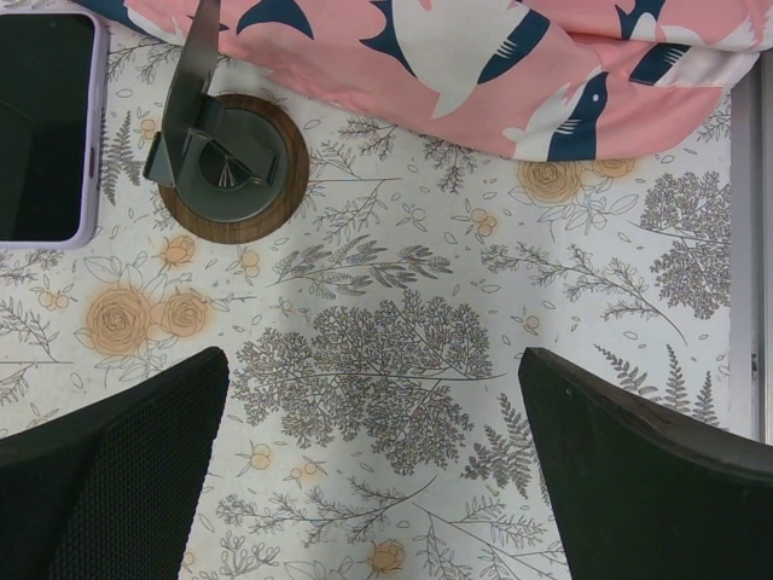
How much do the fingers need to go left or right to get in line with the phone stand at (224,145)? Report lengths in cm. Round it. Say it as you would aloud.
Left: eight centimetres
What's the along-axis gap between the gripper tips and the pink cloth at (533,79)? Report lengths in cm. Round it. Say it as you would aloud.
Eighteen centimetres
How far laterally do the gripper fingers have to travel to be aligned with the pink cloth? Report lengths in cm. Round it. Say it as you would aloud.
Right: eight centimetres
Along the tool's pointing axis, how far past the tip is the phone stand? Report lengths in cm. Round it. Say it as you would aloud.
Fourteen centimetres
